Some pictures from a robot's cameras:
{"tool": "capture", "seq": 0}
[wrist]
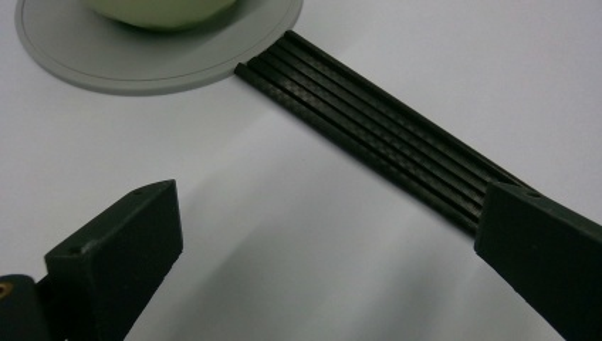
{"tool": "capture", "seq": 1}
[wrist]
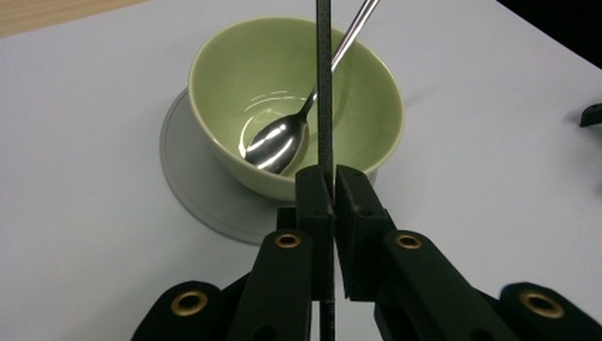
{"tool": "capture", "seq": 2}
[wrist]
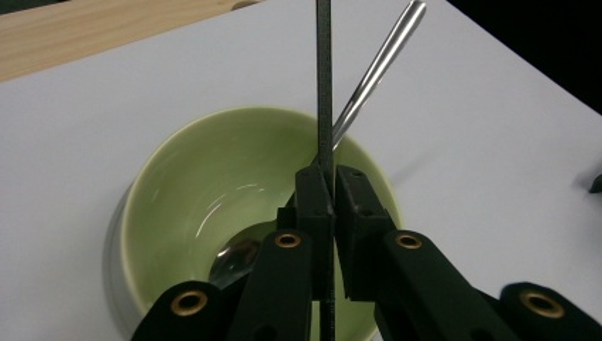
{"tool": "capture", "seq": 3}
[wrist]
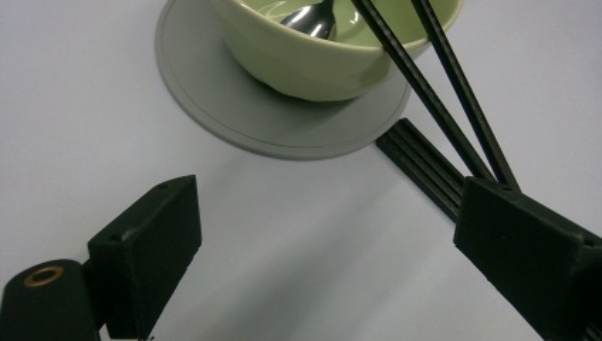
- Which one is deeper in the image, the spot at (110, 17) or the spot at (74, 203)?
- the spot at (110, 17)
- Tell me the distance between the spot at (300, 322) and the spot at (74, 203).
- I'd say 112 millimeters.
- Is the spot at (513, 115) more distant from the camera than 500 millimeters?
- No.
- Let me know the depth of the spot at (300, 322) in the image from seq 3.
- Estimated at 133 millimeters.
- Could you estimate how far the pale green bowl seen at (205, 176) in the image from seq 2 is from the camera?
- Close to 169 millimeters.
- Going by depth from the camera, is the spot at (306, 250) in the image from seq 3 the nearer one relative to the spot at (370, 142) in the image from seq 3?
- Yes.
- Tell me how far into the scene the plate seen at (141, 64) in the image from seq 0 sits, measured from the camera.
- Depth: 149 millimeters.
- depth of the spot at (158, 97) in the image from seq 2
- Maybe 232 millimeters.
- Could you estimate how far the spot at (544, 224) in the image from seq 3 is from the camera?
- That's 67 millimeters.
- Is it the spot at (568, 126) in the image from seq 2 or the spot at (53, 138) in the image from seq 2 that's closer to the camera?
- Going with the spot at (53, 138) in the image from seq 2.
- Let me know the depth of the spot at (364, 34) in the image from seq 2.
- Depth: 324 millimeters.
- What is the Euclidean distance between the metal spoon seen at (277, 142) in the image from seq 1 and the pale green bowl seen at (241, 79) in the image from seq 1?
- Straight line: 54 millimeters.
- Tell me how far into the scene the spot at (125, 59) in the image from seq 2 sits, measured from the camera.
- It's roughly 243 millimeters from the lens.
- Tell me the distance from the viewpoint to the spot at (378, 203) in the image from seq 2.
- Depth: 83 millimeters.
